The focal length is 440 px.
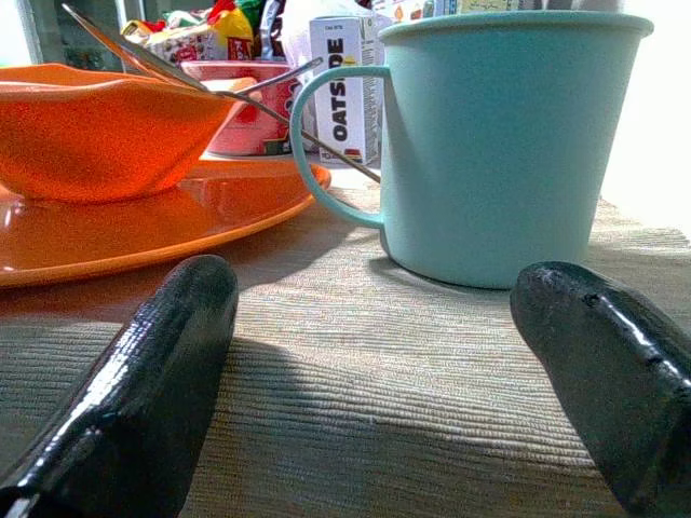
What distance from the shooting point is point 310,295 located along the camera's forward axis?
13.8 centimetres

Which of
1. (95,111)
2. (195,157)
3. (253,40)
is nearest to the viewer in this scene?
(95,111)

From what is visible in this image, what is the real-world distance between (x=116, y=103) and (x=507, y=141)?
0.164m

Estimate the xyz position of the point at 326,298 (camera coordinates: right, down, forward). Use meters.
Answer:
(-0.005, 0.014, 0.135)

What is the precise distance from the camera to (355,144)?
39.2 centimetres

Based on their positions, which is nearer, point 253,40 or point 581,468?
point 581,468

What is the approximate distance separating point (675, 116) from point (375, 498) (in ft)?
0.937

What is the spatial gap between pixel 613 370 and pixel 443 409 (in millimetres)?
31

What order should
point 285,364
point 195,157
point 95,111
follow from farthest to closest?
point 195,157 → point 95,111 → point 285,364

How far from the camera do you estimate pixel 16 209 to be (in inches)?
9.01

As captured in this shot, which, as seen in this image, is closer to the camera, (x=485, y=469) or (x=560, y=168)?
(x=485, y=469)

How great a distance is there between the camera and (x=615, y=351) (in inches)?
2.66

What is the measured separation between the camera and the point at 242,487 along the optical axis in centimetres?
8.6

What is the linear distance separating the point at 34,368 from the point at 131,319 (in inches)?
1.90

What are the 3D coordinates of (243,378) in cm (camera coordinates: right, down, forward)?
(-2.1, 2.7, 9.3)

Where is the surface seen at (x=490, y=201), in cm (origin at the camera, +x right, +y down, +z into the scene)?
(4.5, -1.6, 13.4)

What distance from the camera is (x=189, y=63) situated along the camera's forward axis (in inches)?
18.10

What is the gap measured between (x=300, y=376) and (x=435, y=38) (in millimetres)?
102

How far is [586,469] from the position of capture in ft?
0.247

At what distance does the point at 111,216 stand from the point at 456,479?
20.6 cm

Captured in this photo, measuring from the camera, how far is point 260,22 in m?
0.537

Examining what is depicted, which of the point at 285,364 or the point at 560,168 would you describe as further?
the point at 560,168

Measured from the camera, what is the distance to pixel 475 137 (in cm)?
12.8
